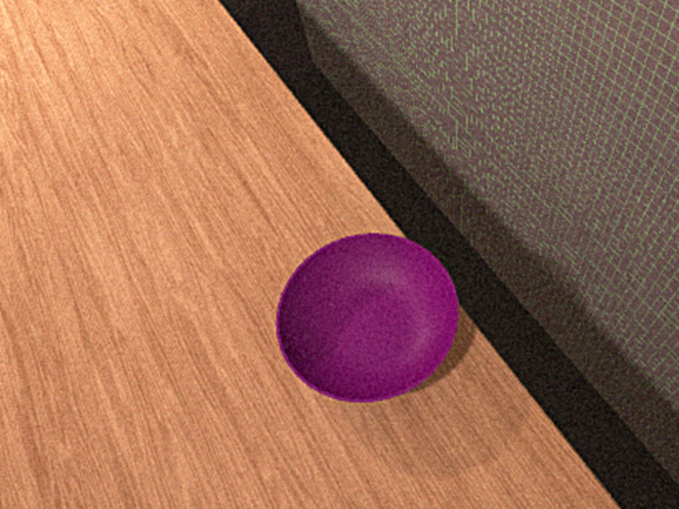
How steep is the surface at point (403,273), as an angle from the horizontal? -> Roughly 38°.
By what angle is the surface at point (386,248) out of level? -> Roughly 54°.
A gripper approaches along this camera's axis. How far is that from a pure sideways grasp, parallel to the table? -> Roughly 58°.
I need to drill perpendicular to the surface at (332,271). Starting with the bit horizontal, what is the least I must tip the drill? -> Roughly 46°.
